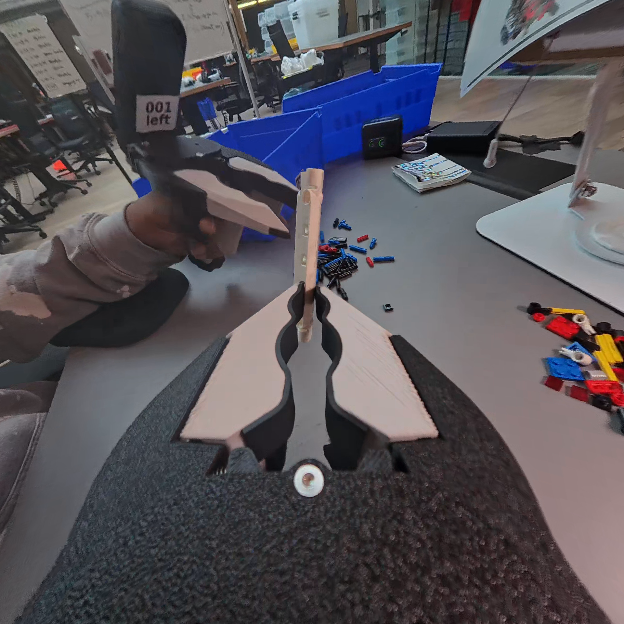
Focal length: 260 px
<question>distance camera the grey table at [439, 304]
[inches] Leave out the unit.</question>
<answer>9.7</answer>
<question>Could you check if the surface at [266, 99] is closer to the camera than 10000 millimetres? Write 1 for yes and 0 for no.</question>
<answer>1</answer>
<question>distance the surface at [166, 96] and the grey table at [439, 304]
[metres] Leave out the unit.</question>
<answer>0.295</answer>
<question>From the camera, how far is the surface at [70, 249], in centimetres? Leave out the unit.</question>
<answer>27.1</answer>
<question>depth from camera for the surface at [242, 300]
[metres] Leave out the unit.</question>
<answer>0.310</answer>
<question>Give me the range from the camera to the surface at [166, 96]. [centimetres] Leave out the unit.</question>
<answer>21.5</answer>
